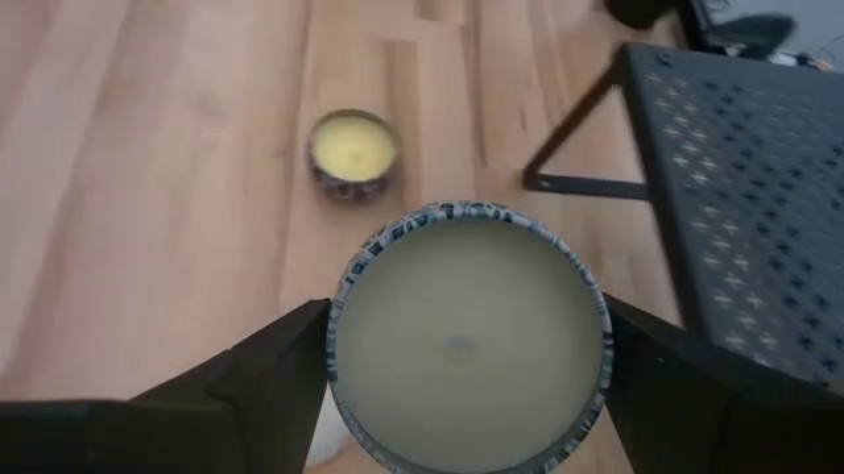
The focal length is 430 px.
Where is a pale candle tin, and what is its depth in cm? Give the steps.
Location: (470, 344)
Edge pixels: (327, 337), (611, 337)
Apparent span = 611 - 327 = 284 px
Actual span ~ 5.9 cm
Distance = focal length * actual span / apparent span = 430 * 5.9 / 284 = 8.9 cm
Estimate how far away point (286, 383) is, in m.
0.07
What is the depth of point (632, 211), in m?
0.35
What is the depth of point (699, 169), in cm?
19.3
